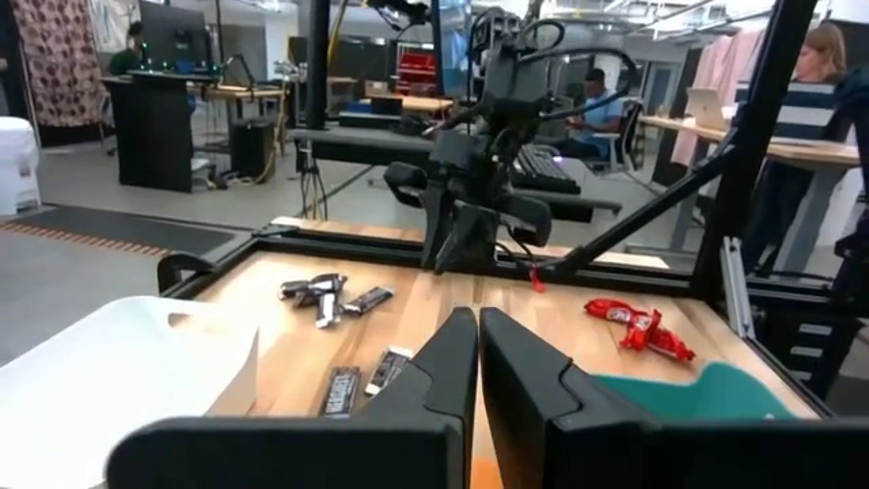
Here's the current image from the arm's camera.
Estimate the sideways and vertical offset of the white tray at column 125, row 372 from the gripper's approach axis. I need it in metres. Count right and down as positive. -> [-0.298, 0.188]
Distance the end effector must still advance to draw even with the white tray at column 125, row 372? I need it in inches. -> 9.4
